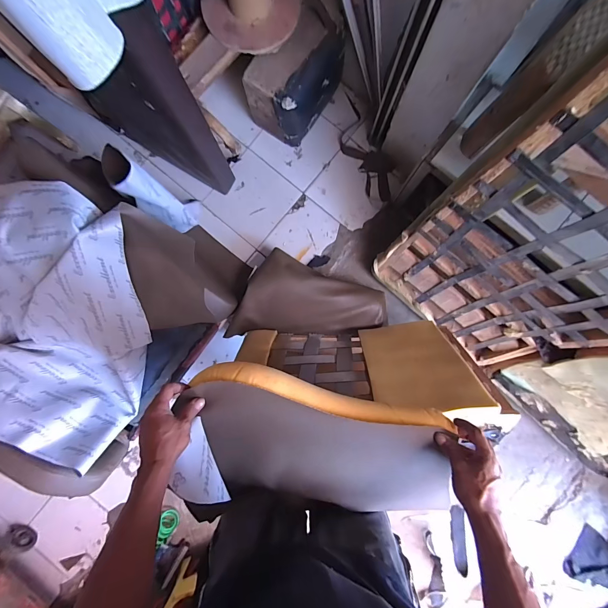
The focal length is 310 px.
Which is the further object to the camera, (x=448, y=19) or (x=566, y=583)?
(x=566, y=583)

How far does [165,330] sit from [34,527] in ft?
3.133

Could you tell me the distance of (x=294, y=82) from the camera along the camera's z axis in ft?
3.333

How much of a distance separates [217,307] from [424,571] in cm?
126.8

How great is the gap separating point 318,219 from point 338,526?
1.020 m

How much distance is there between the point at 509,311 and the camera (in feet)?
3.164

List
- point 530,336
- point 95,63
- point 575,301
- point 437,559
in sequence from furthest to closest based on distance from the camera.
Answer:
point 437,559 → point 530,336 → point 575,301 → point 95,63

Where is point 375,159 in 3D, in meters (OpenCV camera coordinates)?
(0.286, -0.575, 1.254)

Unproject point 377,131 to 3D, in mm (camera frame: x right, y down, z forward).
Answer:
(269, -632, 1154)

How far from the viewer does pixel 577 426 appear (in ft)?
3.603

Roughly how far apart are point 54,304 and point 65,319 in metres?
0.061

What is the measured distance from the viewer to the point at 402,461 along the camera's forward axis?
566 mm

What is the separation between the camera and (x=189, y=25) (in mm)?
978

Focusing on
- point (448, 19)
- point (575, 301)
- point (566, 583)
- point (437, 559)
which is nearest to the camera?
point (448, 19)

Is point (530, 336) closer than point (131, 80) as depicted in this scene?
No

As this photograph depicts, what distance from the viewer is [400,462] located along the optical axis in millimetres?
568

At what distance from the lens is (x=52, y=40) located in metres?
0.348

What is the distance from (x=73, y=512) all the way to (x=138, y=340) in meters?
0.824

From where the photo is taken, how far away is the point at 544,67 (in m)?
0.604

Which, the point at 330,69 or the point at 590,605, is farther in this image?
the point at 590,605

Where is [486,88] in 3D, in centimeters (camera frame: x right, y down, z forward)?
(50.9, -60.4, 87.9)

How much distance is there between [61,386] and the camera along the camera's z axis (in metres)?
0.984

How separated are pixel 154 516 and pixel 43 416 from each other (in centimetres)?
74.4
